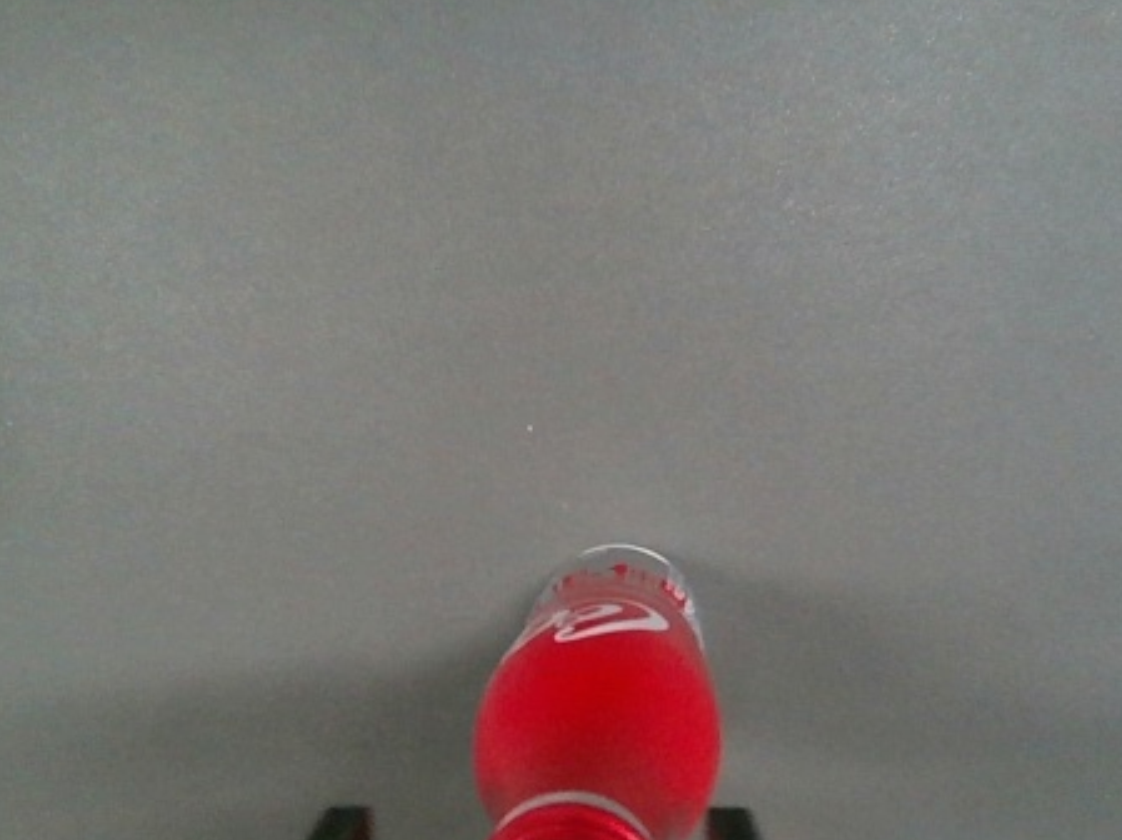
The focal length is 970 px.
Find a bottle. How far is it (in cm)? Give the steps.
Pixel: (600, 713)
Edge pixels: (477, 784), (709, 800)
Size in pixels = √((709 − 477)² + (800 − 784)²) = 233 px
Real size ≈ 4.5 cm
Distance from the camera = focal length × real size ÷ size in pixels = 970 × 4.5 ÷ 233 = 18.7 cm
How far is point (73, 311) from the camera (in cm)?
30.0
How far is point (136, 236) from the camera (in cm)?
29.7
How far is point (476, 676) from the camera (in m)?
0.308
